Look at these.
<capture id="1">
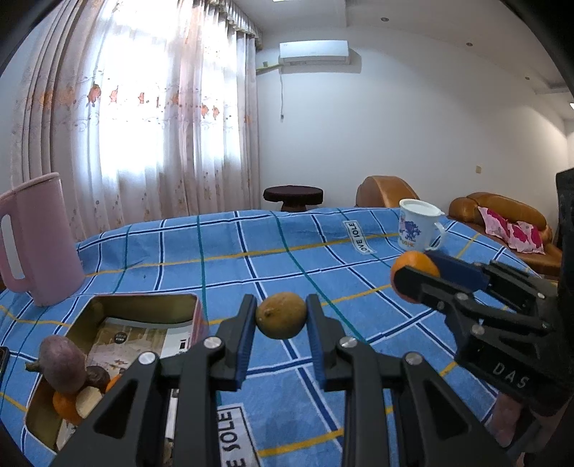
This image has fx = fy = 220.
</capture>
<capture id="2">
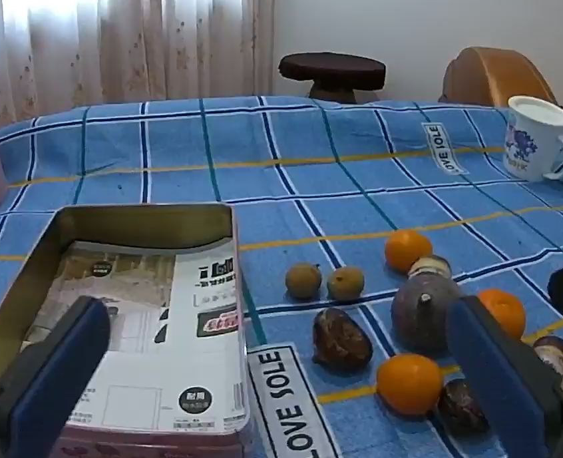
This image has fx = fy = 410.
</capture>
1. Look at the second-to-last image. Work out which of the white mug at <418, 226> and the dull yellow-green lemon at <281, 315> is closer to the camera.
dull yellow-green lemon
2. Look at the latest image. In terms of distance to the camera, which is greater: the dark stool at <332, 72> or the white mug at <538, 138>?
dark stool
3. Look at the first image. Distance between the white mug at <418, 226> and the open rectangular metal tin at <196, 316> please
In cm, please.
41.7
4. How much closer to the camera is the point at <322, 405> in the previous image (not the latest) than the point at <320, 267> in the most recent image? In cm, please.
18.3
